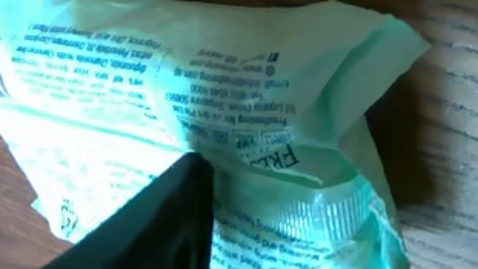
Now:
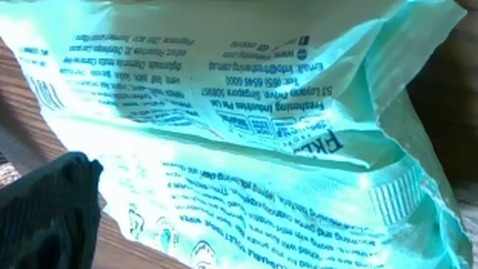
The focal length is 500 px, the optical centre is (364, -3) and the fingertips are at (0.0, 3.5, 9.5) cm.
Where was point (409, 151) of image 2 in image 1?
[362, 172]
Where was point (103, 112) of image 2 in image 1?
[52, 106]
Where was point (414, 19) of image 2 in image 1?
[380, 48]
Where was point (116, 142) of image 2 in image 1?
[59, 136]
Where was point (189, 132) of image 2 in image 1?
[142, 135]
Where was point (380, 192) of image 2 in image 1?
[329, 209]
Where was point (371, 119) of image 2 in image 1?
[330, 139]
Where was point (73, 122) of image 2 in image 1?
[15, 112]
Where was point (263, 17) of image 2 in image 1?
[233, 29]
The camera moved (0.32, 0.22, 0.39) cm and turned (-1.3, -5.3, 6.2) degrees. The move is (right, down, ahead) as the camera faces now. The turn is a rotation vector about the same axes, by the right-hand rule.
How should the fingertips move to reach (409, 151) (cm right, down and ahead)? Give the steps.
Same point in image 1: (362, 172)
Lens distortion: small, but there's too little parallax to triangulate reliably
Depth by eye: about 7.7 cm
Right of the camera = (x - centre x) * depth / focal length = (409 - 364) * 7.7 / 500 = 0.7 cm
Down from the camera = (y - centre y) * depth / focal length = (151 - (-3)) * 7.7 / 500 = 2.4 cm
Offset = (right, down, depth) - fingertips = (0.7, 2.4, 7.7) - (0.0, 3.5, 9.5) = (0.7, -1.1, -1.8) cm
Between the fingers? maybe
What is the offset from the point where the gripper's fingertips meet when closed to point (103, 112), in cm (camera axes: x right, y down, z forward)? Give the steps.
Same point in image 1: (52, 106)
Lens distortion: small
Without the rotation = (52, 106) rotated by (1.3, 5.3, -6.2) degrees = (126, 118)
Parallax in x = 126 - 103 = 23 px
Pixels from centre = 126 - 364 = -238 px
Depth = (focal length * move right - pixels from centre * move ahead) / parallax = (500 * 0.32 - (-238) * 0.39) / 23 = (160 - (-92.82)) / 23 = 252.82 / 23 = 11.0 cm
Right of the camera = (x - centre x) * depth / focal length = (103 - 364) * 11.0 / 500 = -5.7 cm
Down from the camera = (y - centre y) * depth / focal length = (112 - (-3)) * 11.0 / 500 = 2.5 cm
Offset = (right, down, depth) - fingertips = (-5.7, 2.5, 11.0) - (0.0, 3.5, 9.5) = (-5.7, -1.0, 1.5) cm
Between the fingers? no
